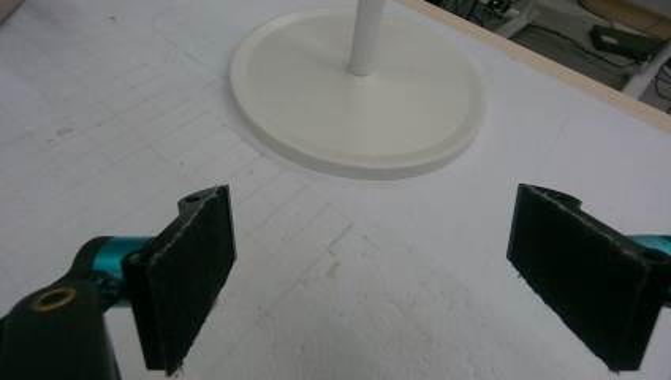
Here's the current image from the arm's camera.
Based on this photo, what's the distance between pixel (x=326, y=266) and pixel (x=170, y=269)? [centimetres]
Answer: Around 12.6 centimetres.
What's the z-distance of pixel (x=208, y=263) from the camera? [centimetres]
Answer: Around 8.3 centimetres.
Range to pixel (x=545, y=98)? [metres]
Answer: Around 0.300 metres.
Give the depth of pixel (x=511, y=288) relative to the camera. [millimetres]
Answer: Around 190 millimetres.
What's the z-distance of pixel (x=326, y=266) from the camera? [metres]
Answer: Around 0.187 metres.
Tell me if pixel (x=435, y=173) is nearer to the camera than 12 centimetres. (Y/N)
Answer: N.
